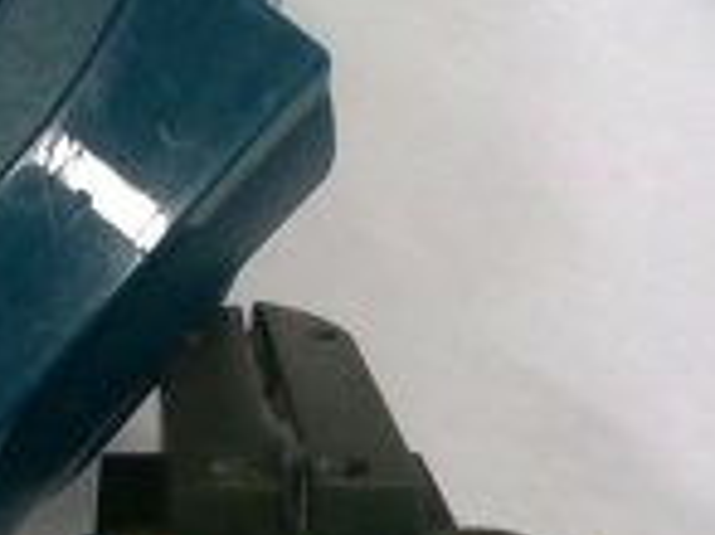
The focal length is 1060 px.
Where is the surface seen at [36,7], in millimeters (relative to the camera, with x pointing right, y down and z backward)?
(-26, -21, -83)

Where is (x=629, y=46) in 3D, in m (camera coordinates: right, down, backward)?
(0.041, -0.034, -0.176)

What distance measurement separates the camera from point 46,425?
77 mm

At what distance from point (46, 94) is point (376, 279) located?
8.2 cm

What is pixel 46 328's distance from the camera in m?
0.075

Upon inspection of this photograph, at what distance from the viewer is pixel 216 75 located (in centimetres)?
8.3

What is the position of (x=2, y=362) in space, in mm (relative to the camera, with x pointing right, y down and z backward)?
(-26, 7, -73)

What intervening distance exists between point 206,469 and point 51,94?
0.103 ft

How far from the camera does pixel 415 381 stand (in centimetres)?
15.3

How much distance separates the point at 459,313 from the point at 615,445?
28 millimetres

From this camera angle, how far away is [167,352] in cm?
9.2

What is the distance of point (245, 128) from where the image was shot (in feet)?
0.268

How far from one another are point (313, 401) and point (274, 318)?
0.027 m

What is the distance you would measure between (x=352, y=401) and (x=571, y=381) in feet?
0.236

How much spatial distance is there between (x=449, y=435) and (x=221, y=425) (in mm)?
71

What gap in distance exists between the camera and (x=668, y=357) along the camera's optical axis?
6.33 inches

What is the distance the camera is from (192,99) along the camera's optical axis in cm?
8.2

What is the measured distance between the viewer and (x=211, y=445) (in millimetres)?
82
